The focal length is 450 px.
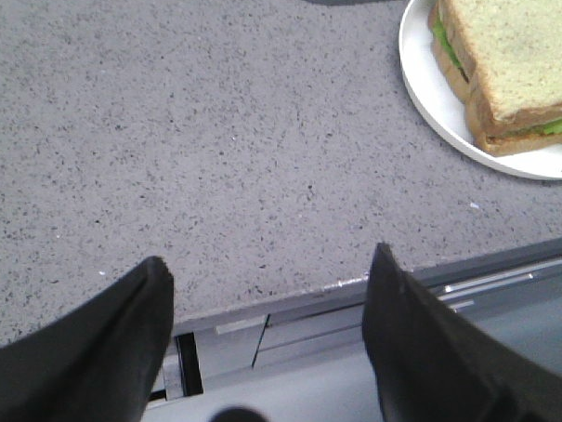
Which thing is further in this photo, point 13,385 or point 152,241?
point 152,241

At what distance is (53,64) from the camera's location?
30.4cm

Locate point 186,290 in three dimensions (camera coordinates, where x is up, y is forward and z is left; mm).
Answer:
(-44, 254, 52)

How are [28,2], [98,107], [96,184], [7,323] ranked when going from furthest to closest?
1. [28,2]
2. [98,107]
3. [96,184]
4. [7,323]

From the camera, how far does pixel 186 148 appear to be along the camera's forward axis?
288 mm

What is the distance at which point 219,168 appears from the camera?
0.933 feet

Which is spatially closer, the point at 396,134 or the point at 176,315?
the point at 176,315

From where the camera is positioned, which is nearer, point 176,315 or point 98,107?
point 176,315

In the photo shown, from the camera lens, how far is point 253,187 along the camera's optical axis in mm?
282

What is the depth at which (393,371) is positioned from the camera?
0.101 metres

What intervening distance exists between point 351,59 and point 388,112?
50 millimetres

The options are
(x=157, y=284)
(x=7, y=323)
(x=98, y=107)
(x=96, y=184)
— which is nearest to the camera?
(x=157, y=284)

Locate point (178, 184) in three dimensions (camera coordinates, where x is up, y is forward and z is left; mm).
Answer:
(16, 278, 62)

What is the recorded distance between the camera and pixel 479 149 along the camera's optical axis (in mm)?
291

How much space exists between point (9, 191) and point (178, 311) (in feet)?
0.406

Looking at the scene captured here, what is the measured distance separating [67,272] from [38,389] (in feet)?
0.679

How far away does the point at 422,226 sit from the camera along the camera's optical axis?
0.280 m

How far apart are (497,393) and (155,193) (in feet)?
0.772

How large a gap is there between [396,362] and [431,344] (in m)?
0.016

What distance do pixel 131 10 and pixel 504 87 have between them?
257 millimetres

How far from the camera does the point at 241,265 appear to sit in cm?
26.2

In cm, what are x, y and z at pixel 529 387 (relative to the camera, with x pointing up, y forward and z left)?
(-2.6, 6.9, -3.6)

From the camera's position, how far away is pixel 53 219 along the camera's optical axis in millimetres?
263
